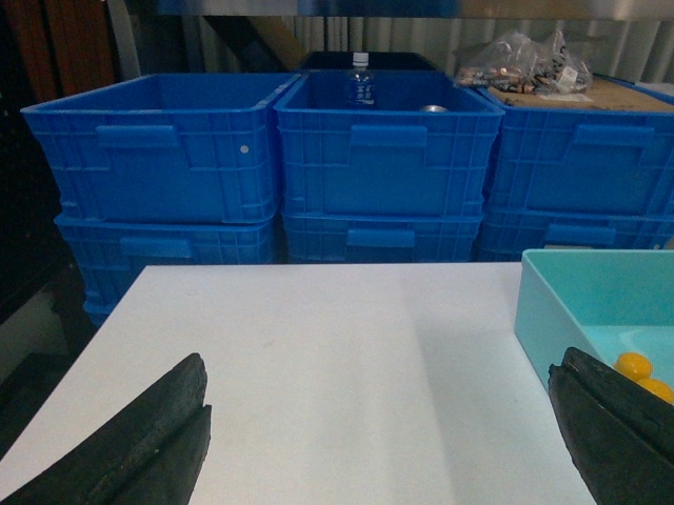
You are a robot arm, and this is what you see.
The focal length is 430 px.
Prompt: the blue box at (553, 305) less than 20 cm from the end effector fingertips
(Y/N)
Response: N

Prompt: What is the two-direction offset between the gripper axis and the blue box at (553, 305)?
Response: right: 18.2 cm, then down: 16.2 cm

